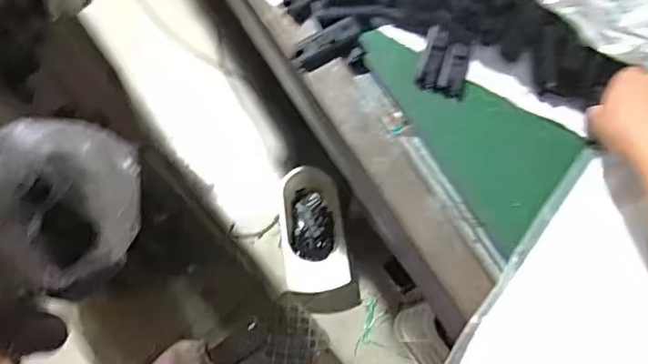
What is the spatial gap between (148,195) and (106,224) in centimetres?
70.0

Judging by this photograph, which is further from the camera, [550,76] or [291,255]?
[291,255]

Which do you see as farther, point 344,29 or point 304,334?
point 304,334

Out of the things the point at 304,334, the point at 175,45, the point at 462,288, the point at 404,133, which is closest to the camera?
the point at 462,288

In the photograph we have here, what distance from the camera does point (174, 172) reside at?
1.288m

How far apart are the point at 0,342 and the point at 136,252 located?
0.794 metres

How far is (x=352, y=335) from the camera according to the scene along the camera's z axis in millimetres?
1334

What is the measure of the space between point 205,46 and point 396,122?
102.4cm

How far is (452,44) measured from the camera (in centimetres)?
59.5

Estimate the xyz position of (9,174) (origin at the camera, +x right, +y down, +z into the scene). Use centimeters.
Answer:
(-28.9, -0.7, 49.5)

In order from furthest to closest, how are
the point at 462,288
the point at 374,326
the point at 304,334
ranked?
1. the point at 374,326
2. the point at 304,334
3. the point at 462,288

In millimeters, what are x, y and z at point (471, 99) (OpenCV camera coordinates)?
(165, -92, 602)

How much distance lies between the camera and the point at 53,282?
1.685 feet

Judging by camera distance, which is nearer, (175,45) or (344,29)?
(344,29)

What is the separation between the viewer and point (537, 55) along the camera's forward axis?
0.600 metres

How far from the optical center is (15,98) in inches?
33.10

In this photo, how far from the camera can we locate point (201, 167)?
1656mm

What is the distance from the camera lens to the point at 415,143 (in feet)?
1.875

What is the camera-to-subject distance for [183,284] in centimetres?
123.0

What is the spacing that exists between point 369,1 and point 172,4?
1.036 meters

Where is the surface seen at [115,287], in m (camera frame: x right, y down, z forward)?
(-0.464, 0.233, 1.196)

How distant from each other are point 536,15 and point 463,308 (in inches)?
13.02

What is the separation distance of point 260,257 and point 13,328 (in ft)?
3.014
